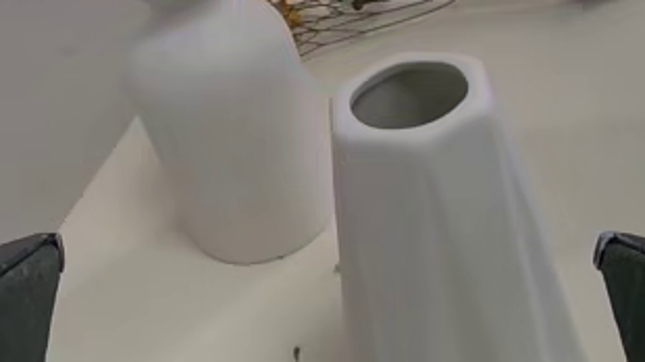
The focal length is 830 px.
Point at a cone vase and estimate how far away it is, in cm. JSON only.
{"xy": [448, 302], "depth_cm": 23.3}
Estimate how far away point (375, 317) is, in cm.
23.4
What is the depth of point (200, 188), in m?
0.39
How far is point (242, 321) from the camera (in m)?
0.38
